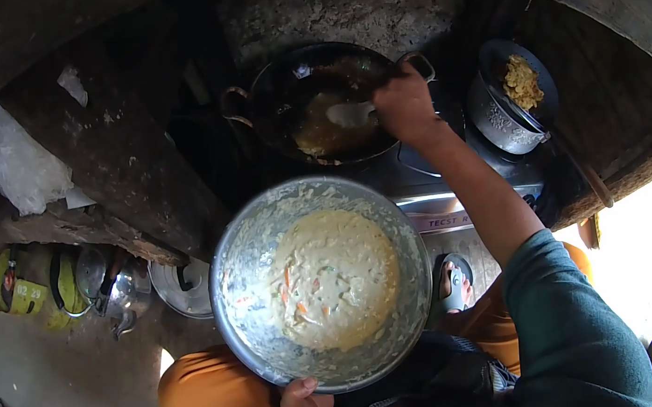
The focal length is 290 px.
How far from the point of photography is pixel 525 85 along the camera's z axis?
1.440 ft

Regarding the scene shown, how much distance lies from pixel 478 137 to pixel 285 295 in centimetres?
48.9

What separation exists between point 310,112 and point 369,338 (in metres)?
0.41

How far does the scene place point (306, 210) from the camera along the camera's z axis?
1.222 feet

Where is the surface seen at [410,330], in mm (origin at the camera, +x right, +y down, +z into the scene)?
(92, 137, 281)

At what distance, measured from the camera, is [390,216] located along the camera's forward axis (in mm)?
348

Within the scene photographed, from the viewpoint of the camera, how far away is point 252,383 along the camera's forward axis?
0.880ft

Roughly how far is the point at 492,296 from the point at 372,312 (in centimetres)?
17.9

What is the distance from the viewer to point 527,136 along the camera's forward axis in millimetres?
445

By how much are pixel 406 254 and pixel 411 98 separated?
0.607 feet

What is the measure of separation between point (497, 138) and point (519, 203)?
314 millimetres

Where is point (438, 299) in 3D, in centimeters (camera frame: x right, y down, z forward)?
(26.2, 22.1, 60.8)

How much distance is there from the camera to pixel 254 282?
33.8 centimetres

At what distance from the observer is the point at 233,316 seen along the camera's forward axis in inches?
10.71

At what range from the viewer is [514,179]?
526mm

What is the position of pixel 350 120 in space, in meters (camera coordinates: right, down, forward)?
(0.042, -0.142, 0.481)

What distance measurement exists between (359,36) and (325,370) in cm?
70.1

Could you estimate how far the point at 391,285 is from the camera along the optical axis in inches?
13.57
